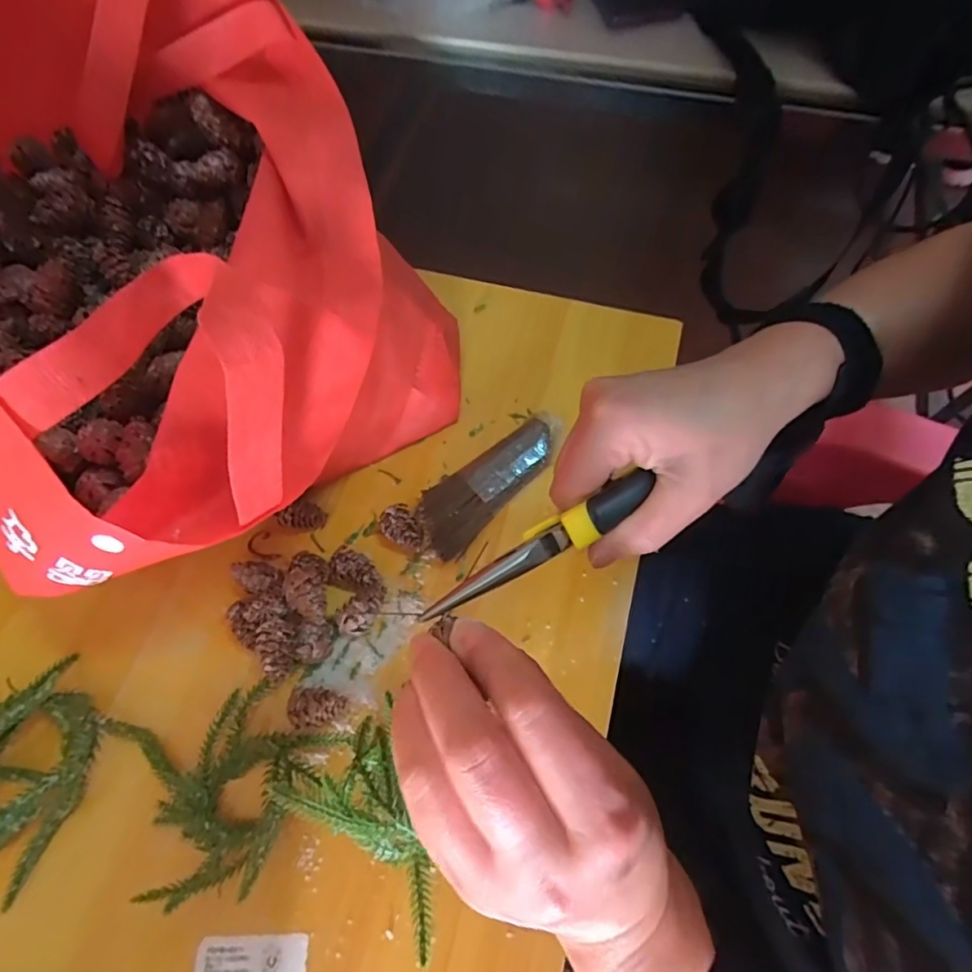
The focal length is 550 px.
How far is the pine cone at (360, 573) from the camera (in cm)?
36.1
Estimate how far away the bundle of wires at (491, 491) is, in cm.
38.3
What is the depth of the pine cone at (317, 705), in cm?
32.8
